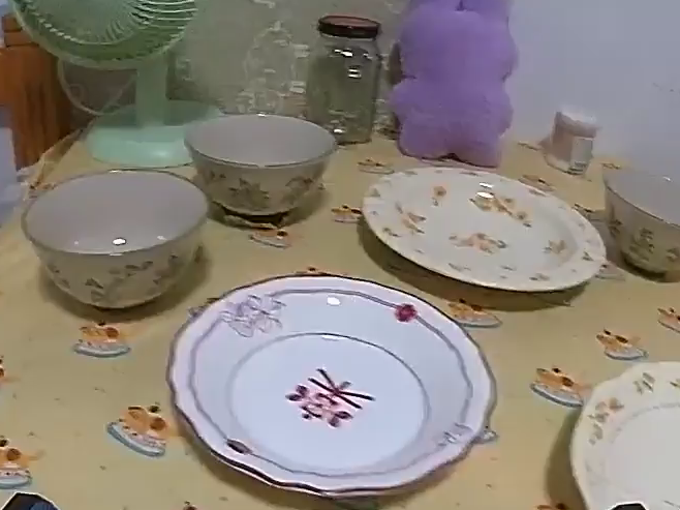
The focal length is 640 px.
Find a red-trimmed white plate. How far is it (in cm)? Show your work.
Position in the image: (327, 386)
Edges: (173, 351), (487, 418)
Span in pixels = √((487 − 173)² + (418 − 351)²) = 321 px
True span ≈ 17.4 cm
Distance = focal length × true span / span in pixels = 640 × 17.4 / 321 = 34.7 cm
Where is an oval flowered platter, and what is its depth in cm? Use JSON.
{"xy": [475, 227], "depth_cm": 55.4}
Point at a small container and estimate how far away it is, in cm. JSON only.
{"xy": [344, 78], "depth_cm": 65.6}
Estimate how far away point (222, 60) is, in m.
0.735
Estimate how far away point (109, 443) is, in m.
0.326
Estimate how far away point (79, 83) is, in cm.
74.2
